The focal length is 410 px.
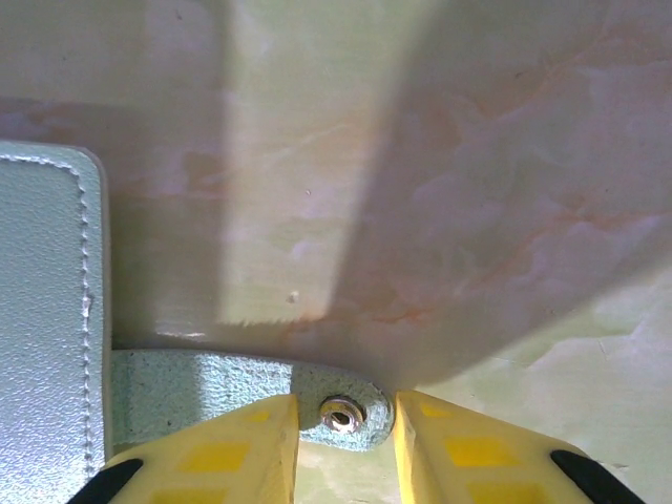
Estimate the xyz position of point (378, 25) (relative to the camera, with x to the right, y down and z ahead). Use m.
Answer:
(0.008, -0.044, 0.078)

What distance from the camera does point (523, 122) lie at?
85 mm

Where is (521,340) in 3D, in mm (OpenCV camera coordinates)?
(43, 21, 97)

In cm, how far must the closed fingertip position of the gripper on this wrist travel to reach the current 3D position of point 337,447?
1.4

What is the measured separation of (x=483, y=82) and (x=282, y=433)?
0.078 m

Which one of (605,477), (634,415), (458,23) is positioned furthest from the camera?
(634,415)

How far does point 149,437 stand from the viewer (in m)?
0.095

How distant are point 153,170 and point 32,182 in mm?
21

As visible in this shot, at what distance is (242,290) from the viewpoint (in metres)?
0.089

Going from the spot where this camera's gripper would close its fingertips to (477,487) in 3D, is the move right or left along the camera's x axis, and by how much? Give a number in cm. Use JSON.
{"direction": "right", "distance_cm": 1.8}

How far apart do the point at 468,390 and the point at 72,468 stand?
0.091 metres

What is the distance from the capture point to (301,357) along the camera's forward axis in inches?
3.69

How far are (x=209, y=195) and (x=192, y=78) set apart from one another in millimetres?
23

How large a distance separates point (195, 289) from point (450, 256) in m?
0.056

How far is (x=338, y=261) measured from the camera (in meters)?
0.089

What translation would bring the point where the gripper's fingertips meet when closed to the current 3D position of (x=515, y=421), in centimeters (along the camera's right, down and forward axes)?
(4.3, 0.6, 0.9)

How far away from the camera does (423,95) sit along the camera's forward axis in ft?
0.269

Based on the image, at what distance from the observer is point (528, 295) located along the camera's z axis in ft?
0.309

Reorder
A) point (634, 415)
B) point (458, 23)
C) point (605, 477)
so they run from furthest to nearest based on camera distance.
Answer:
point (634, 415)
point (458, 23)
point (605, 477)

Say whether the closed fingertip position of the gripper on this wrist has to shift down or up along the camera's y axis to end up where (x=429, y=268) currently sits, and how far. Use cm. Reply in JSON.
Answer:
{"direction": "up", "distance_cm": 3.3}

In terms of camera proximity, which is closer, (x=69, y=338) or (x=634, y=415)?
(x=69, y=338)

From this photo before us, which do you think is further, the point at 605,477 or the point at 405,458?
the point at 405,458

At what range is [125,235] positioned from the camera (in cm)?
8.5

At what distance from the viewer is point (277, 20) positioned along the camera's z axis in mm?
77

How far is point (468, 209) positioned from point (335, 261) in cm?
3.1

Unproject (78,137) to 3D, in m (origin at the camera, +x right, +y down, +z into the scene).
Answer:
(-0.051, -0.023, 0.079)

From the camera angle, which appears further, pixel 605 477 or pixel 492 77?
pixel 492 77
